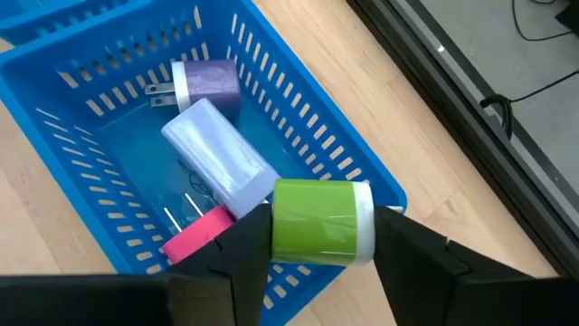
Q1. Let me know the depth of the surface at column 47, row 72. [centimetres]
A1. 12.9

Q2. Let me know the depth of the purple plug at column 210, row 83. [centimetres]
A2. 15.4

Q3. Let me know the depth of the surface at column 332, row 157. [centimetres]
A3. 17.6

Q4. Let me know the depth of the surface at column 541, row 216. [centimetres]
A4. 20.3

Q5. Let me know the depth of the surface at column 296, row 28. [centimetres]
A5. 21.8

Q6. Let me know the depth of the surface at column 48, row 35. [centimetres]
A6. 12.0

